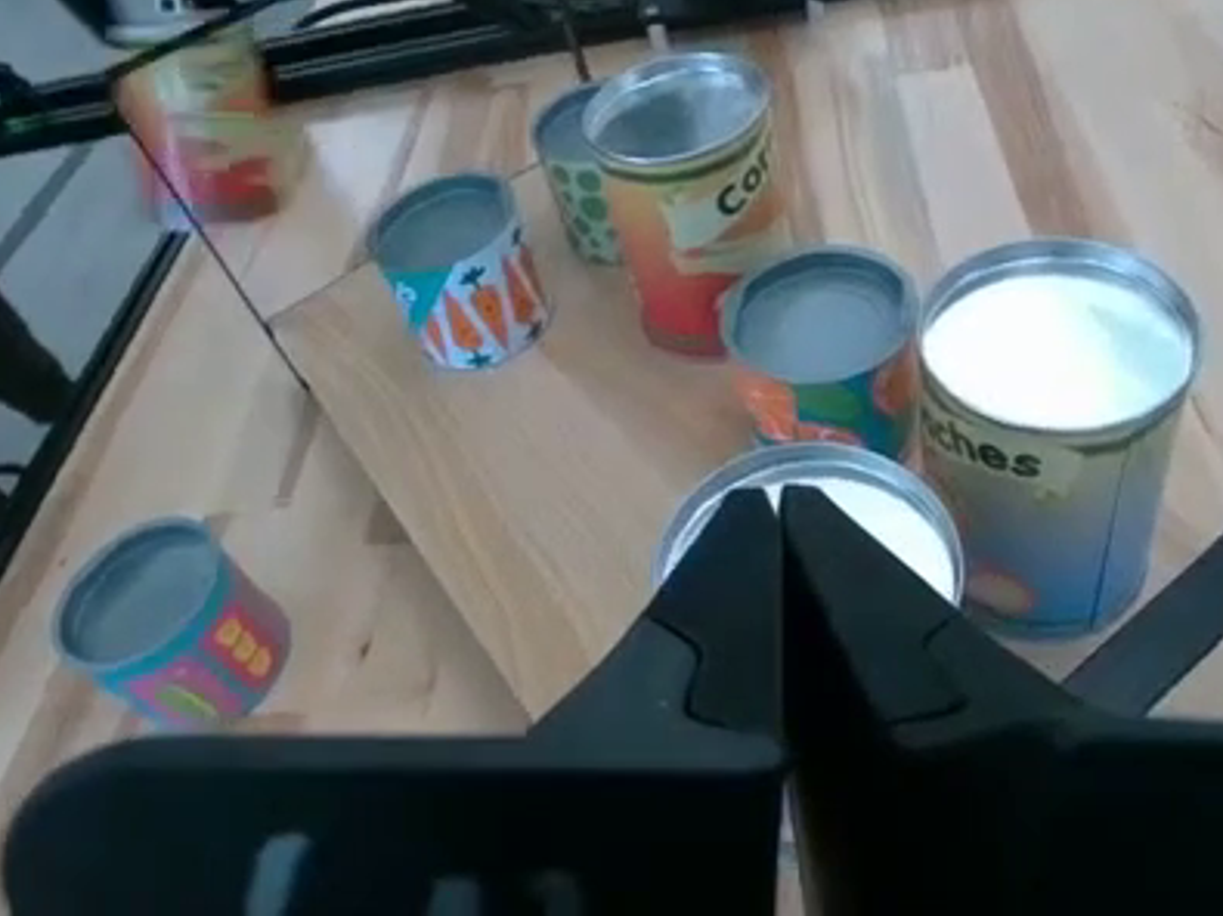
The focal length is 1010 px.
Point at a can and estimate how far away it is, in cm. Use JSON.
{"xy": [1060, 348], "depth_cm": 25.0}
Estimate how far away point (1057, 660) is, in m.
0.30
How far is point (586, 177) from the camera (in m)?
0.43
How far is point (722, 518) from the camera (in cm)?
9.6
